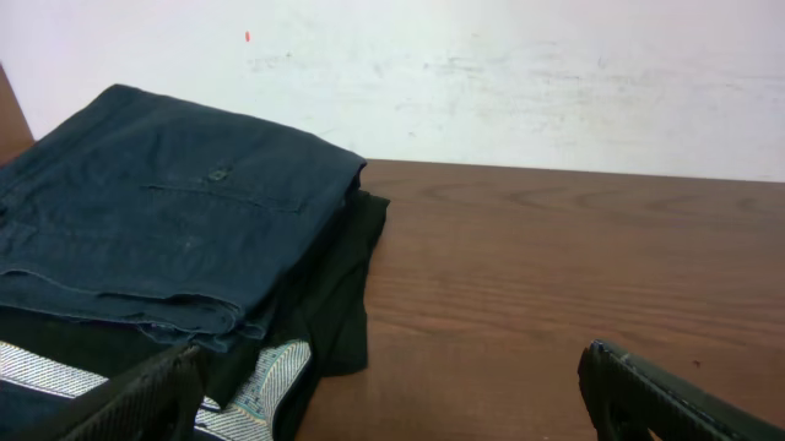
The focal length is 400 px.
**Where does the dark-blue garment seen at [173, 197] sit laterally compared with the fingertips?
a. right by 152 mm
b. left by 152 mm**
b

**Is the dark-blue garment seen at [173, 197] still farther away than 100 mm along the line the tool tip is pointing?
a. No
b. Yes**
b

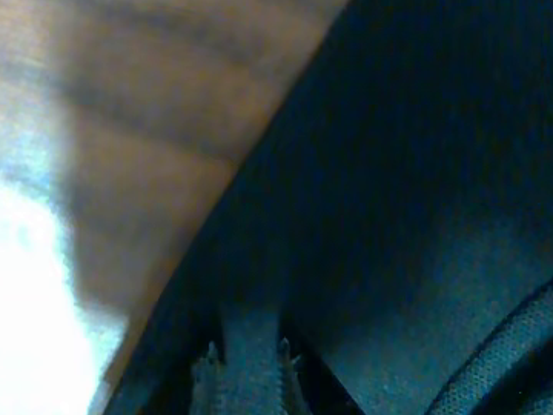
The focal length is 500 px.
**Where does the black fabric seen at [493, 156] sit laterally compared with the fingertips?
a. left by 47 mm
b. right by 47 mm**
b

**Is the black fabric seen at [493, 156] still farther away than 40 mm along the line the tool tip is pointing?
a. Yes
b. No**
b

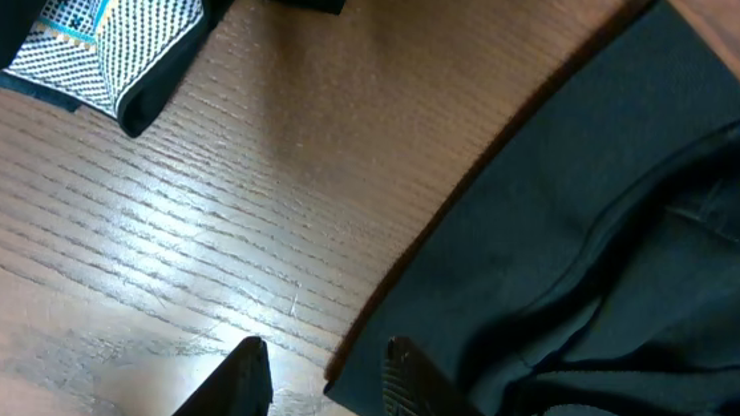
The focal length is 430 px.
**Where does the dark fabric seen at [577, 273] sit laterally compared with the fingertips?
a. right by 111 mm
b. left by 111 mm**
a

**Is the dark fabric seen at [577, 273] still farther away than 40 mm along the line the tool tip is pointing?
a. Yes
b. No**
a

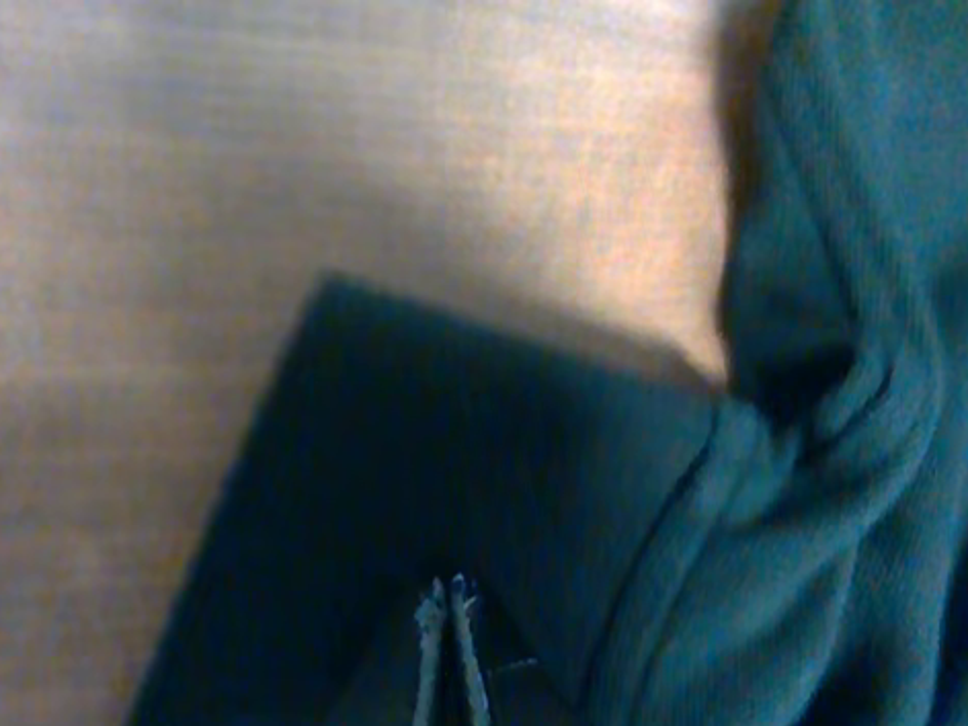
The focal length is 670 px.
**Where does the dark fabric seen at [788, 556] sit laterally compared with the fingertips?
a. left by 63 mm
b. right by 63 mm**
b

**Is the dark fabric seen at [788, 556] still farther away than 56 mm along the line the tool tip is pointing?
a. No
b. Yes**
a

